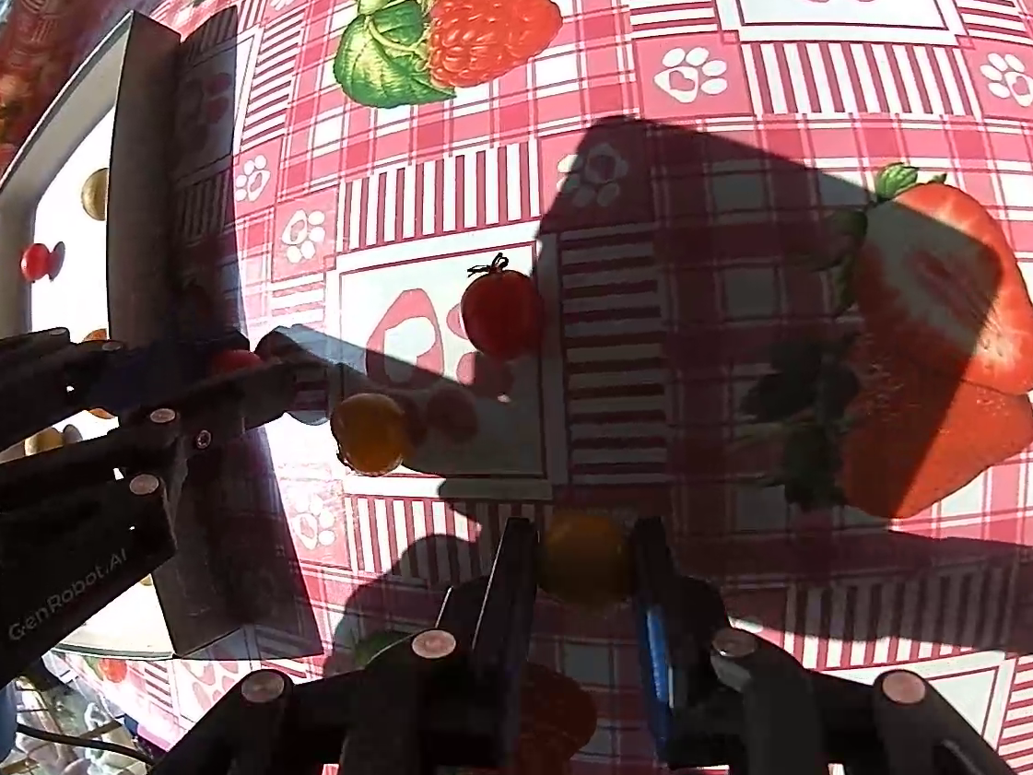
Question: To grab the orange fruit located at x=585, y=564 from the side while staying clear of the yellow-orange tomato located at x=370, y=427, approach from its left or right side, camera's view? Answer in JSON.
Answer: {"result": "right"}

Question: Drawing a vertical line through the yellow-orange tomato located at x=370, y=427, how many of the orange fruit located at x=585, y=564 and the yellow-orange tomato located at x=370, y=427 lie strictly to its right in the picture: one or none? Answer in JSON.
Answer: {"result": "one"}

